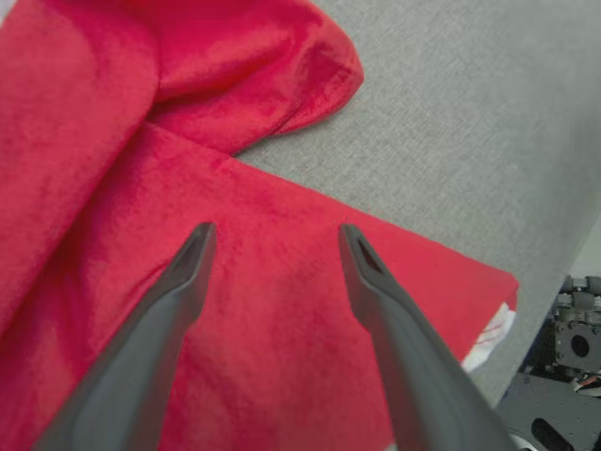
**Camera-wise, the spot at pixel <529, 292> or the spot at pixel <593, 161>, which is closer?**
the spot at pixel <529, 292>

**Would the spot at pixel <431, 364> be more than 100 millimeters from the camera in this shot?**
no

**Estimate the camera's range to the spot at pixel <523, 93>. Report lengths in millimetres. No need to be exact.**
~186 millimeters

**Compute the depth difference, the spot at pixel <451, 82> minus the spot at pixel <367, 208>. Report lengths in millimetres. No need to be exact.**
~28 millimeters

